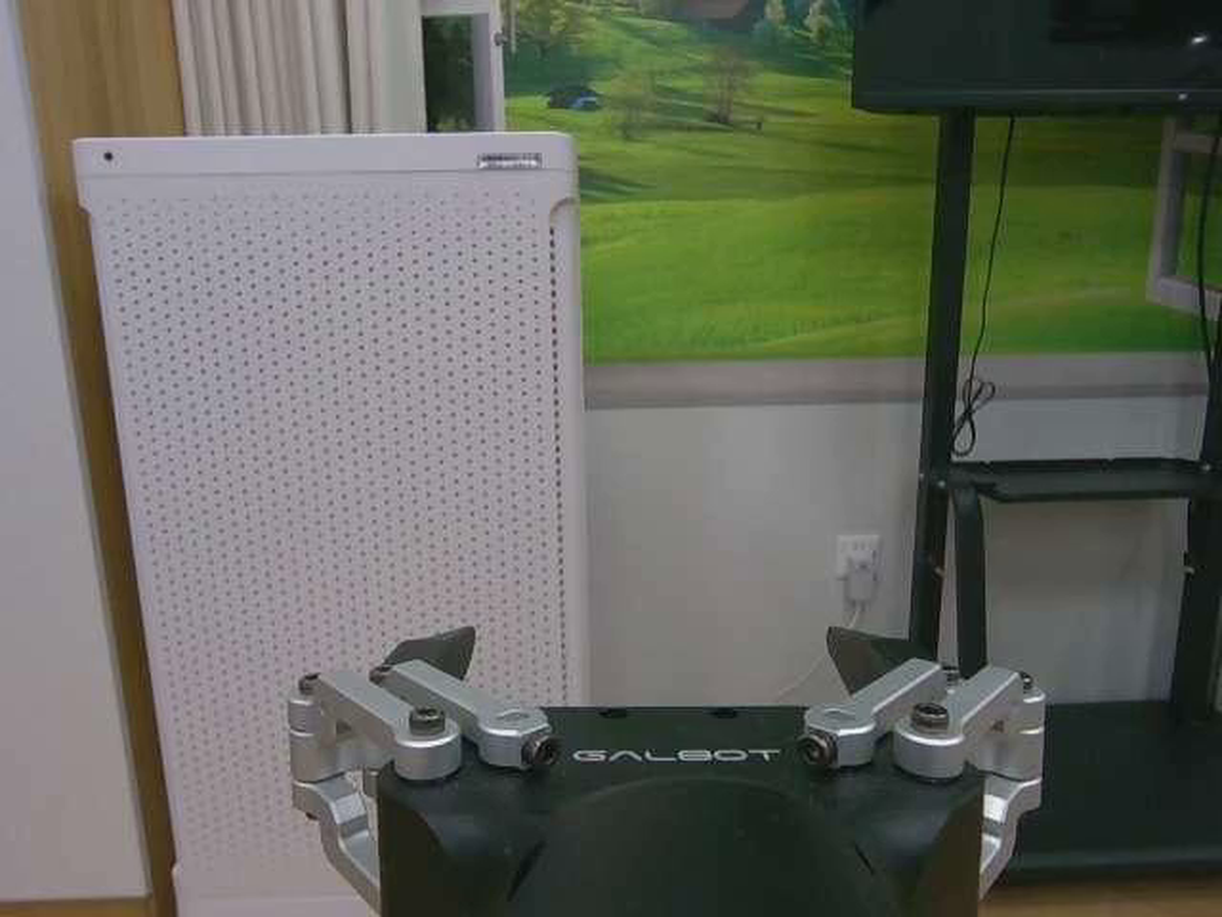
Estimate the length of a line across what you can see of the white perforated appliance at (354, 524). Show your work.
Actual size ≈ 55.1 cm
Edge pixels: (132, 529), (585, 519)
Apparent size = √((585 − 132)² + (529 − 519)²) = 453 px
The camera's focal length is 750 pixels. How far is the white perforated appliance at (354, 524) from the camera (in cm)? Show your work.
Distance from the camera = focal length × actual size / apparent size = 750 × 55.1 / 453 = 91.2 cm
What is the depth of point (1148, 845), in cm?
109.2
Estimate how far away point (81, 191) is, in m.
0.827
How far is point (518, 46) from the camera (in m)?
1.268
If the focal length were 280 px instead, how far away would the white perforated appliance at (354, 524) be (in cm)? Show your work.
Distance from the camera = focal length × actual size / apparent size = 280 × 55.1 / 453 = 34.1 cm
